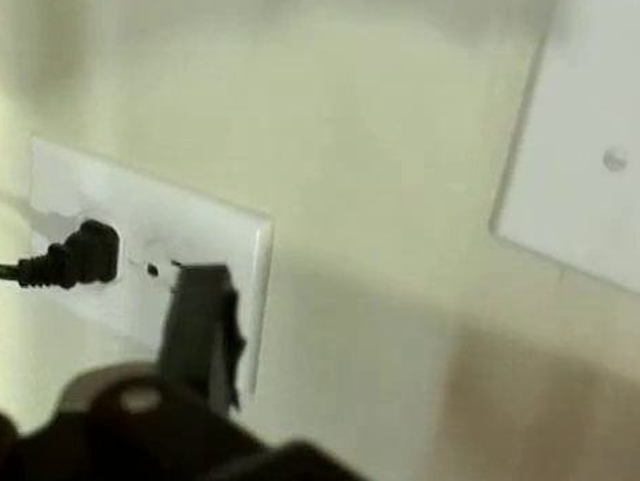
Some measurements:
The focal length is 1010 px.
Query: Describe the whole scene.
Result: A pale wall has a white outlet plate on the left with a black plug in it, and part of another white plate with a screw at the upper right. A dark gripper reaches up from the bottom in front of the outlet plate. Soft shadows fall across the wall.
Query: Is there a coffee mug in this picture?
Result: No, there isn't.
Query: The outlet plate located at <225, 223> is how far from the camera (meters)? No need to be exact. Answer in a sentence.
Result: The distance between the lens and the outlet plate located at <225, 223> is 0.40 m.
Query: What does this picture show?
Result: It shows a dark gripper near a wall outlet that has a black plug in it.
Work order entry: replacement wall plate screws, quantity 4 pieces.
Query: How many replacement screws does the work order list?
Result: The work order lists 4 pieces.
